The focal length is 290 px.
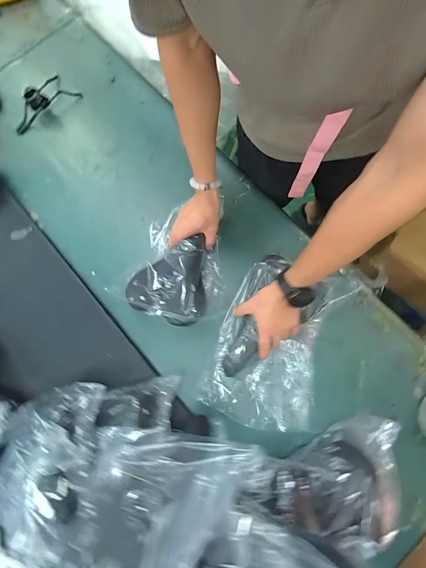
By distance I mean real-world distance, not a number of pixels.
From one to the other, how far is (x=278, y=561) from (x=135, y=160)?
80.3 centimetres

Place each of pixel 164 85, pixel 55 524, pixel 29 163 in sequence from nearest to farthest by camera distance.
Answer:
pixel 55 524 < pixel 29 163 < pixel 164 85

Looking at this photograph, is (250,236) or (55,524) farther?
(250,236)

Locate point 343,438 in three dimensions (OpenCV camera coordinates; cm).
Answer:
(25.5, 30.3, 56.3)

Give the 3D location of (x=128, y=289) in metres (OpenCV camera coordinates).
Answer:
(-0.166, 0.011, 0.565)

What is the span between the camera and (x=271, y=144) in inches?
21.65

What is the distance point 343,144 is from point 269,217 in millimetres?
211

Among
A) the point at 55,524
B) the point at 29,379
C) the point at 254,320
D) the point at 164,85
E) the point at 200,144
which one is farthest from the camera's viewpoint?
the point at 164,85

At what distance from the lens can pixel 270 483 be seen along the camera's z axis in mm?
488

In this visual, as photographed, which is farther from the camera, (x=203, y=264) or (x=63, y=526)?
(x=203, y=264)

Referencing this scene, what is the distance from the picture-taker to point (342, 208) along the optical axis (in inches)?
14.71

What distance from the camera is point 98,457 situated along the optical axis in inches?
16.98

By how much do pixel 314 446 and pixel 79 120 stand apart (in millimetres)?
935

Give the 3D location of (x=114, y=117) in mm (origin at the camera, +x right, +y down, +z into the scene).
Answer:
(-251, -427, 736)

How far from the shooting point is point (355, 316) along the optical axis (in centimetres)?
62.6

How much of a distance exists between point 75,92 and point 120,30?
0.742 meters

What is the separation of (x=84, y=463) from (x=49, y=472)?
0.045 metres

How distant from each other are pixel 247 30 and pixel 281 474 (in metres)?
0.611

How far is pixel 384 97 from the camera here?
1.094 feet

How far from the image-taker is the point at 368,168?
1.109ft

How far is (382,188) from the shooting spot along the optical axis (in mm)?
322

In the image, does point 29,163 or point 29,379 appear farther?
point 29,163

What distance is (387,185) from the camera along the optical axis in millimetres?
318
